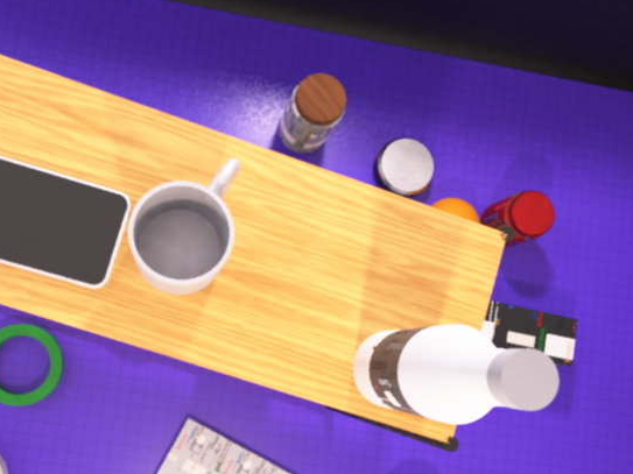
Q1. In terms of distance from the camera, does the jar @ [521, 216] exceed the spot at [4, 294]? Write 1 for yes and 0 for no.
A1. 1

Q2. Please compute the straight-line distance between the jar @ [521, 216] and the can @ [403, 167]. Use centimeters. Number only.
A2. 17.6

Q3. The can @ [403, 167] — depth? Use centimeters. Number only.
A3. 105.9

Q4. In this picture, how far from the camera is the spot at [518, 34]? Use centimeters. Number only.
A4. 108.5

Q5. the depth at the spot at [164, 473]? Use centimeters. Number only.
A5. 94.6

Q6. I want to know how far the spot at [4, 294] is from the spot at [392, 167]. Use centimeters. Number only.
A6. 63.6

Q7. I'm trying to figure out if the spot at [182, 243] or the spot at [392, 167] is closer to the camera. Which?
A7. spot at [182, 243]

